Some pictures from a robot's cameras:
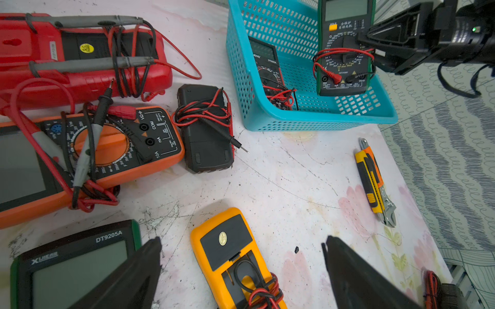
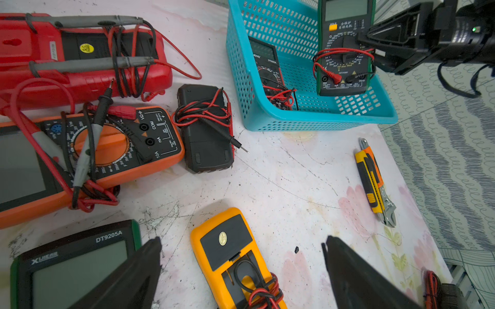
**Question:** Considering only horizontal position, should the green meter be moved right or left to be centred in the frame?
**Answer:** Right

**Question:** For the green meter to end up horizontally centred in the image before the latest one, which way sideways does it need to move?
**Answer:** Right

